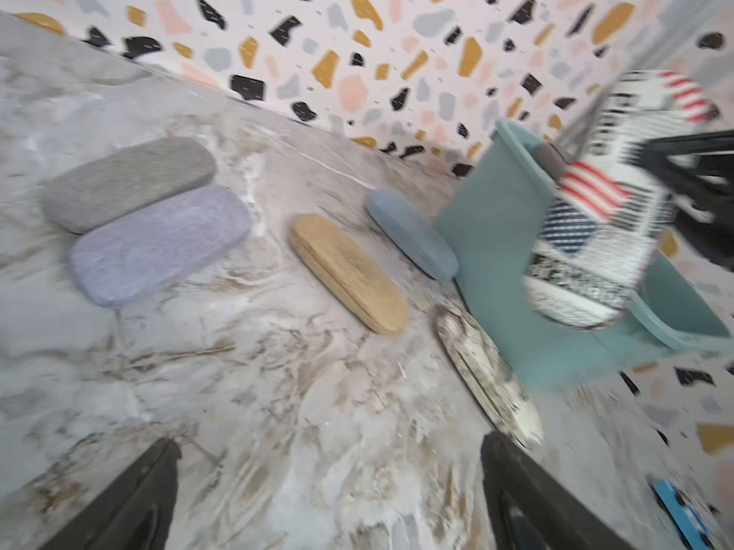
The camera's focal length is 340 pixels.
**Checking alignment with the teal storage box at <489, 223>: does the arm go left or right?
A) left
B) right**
B

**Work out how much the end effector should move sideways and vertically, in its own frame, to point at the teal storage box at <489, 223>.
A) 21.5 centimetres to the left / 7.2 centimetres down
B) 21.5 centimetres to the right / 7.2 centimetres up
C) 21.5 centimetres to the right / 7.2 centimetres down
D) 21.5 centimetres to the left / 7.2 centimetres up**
C

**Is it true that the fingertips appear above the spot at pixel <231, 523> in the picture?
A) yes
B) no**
A

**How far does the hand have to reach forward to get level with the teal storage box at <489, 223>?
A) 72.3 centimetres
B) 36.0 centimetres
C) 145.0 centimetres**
B

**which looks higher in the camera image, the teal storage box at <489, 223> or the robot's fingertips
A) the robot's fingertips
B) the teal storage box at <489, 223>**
B

